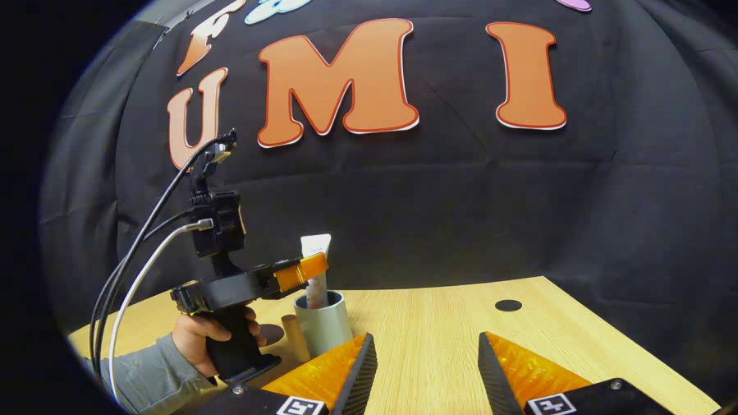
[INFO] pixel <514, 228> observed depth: 19.5 inches
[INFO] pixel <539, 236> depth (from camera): 19.1 inches
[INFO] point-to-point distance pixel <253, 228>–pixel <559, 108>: 29.9 inches
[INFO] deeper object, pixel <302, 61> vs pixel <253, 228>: Pixel <253, 228>
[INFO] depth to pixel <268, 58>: 19.0 inches
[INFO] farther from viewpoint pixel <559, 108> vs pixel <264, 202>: Pixel <264, 202>
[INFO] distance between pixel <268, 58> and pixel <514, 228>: 27.8 inches
